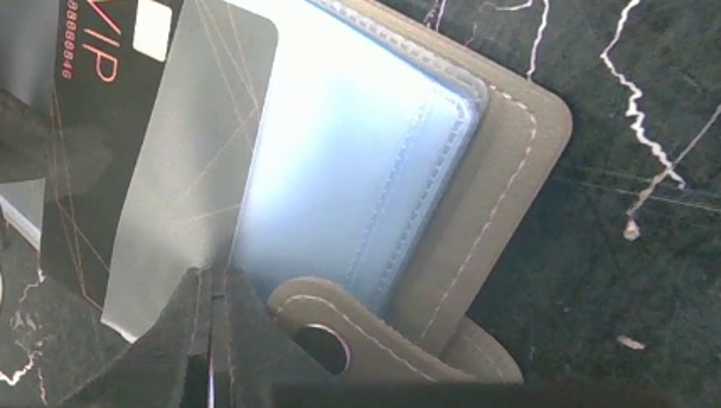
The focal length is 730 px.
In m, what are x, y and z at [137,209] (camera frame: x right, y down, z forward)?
(-0.049, 0.001, 0.153)

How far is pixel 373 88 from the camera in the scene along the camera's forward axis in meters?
0.118

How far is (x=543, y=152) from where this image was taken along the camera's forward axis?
4.44 inches

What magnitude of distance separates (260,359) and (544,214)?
53 mm

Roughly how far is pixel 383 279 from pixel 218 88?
0.151ft

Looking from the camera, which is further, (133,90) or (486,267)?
(133,90)

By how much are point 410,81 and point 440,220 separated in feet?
0.075

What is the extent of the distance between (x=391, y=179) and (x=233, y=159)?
0.109 feet

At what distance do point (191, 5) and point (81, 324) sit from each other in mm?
106

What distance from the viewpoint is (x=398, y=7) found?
0.123 m

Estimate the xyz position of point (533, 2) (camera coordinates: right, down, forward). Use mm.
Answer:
(25, -29, 112)

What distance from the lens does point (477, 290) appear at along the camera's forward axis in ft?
0.403

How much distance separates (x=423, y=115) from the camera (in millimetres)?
115

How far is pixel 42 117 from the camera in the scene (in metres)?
0.161

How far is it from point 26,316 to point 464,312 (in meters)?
0.144

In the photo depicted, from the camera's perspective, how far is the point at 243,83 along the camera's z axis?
0.130 meters

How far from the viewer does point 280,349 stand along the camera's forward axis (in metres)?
0.096

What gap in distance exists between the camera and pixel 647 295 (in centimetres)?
11.6

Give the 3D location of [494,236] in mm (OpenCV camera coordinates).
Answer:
(20, 5, 119)

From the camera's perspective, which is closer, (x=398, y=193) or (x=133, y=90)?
(x=398, y=193)
